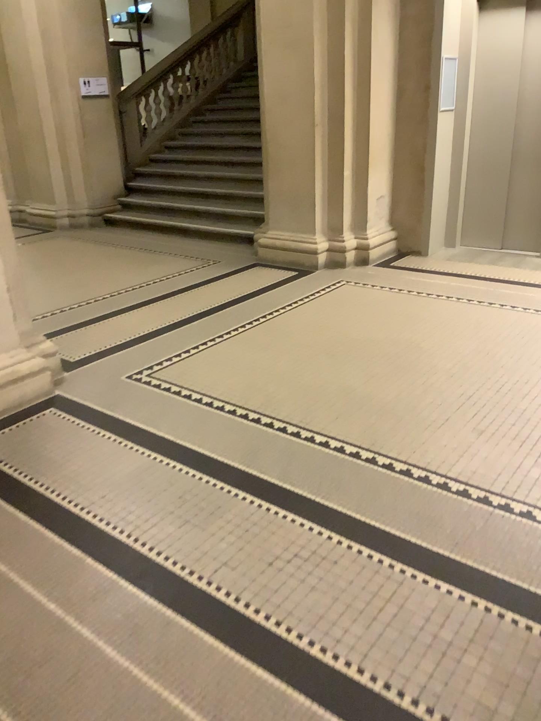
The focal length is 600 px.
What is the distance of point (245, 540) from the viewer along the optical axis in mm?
2154

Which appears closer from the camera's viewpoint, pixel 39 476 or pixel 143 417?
pixel 39 476

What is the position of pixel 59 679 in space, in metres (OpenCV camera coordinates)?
(-0.58, 0.90, 1.66)

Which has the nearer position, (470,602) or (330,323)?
(470,602)

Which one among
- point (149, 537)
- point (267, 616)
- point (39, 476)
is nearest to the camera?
point (267, 616)

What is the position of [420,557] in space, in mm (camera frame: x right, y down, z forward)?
(507, 691, 2021)

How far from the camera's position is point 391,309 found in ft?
14.6

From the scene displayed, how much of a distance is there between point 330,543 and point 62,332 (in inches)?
111

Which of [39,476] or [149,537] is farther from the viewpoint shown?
[39,476]

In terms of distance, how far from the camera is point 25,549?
2156mm

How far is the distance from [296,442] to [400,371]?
37.6 inches

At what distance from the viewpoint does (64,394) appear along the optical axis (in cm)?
333

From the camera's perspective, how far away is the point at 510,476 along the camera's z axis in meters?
2.43

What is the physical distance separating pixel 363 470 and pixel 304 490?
0.29 metres

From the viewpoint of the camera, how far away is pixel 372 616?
1.81m

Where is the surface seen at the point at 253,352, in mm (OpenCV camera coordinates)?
(-98, -3, 3762)

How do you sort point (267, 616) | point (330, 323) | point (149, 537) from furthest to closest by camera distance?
1. point (330, 323)
2. point (149, 537)
3. point (267, 616)

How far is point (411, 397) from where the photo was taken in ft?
10.3

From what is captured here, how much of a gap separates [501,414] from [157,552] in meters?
1.76

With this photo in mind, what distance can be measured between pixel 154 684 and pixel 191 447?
4.01ft

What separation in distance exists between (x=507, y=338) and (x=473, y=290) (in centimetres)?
113

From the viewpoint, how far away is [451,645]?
5.56 feet

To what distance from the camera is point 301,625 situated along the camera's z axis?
1.79m
